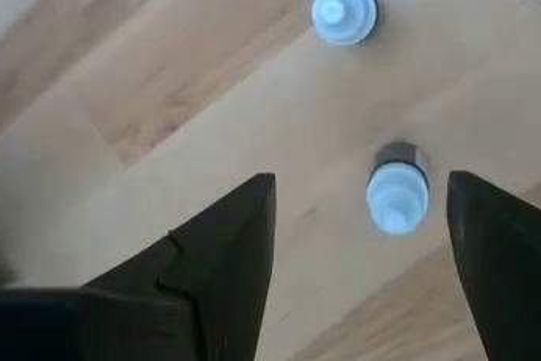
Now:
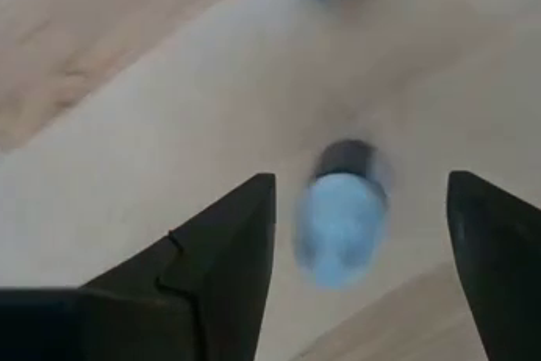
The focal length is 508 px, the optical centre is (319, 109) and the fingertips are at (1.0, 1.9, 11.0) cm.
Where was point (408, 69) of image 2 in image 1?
[429, 91]
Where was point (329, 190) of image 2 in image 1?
[388, 174]
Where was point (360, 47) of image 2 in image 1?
[392, 78]
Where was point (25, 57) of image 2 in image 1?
[142, 94]
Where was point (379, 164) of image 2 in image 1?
[419, 157]
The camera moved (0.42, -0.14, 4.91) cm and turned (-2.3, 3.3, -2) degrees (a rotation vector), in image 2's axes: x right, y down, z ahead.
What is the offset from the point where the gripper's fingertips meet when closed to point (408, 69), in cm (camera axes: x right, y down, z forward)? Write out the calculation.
In image 1: (429, 91)
Lens distortion: small
With the camera's turn undone = (429, 91) rotated by (2.3, -3.3, 2) degrees = (400, 74)
Parallax in x = 400 - 408 = -8 px, too small to triangulate
Depth ≈ 12.6 cm
Right of the camera = (x - centre x) * depth / focal length = (408 - 319) * 12.6 / 508 = 2.2 cm
Down from the camera = (y - centre y) * depth / focal length = (69 - 109) * 12.6 / 508 = -1.0 cm
Offset = (right, down, depth) - fingertips = (2.2, -1.0, 12.6) - (1.0, 1.9, 11.0) = (1.2, -2.9, 1.6) cm
Would the fingertips close on that exact spot? no
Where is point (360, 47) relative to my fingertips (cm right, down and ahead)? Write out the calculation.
In image 1: (392, 78)
Lens distortion: small
With the camera's turn undone = (392, 78) rotated by (2.3, -3.3, 2) degrees = (364, 60)
Parallax in y = 60 - 47 = 13 px
Pixels from centre = 60 - 109 = -49 px
Depth = (focal length * move down - pixels from centre * move ahead) / parallax = (508 * (-0.14) - (-49) * 4.91) / 13 = (-71.12 - (-240.59)) / 13 = 169.47 / 13 = 13.0 cm
Right of the camera = (x - centre x) * depth / focal length = (360 - 319) * 13.0 / 508 = 1.0 cm
Down from the camera = (y - centre y) * depth / focal length = (47 - 109) * 13.0 / 508 = -1.6 cm
Offset = (right, down, depth) - fingertips = (1.0, -1.6, 13.0) - (1.0, 1.9, 11.0) = (0.0, -3.5, 2.0) cm
Would the fingertips close on that exact spot? no
